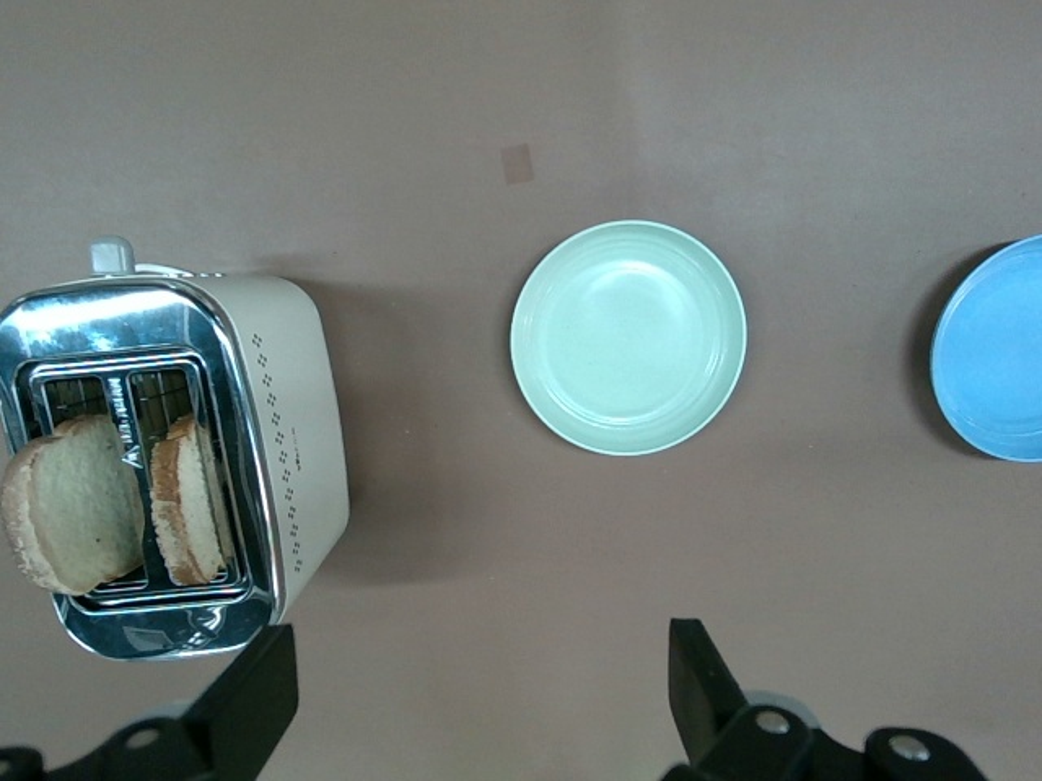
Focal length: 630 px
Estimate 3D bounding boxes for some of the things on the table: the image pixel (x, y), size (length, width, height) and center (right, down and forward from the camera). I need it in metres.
1. light green plate: [629, 337], [0.194, 0.192, 0.019], [0.091, -0.043, 0.544] m

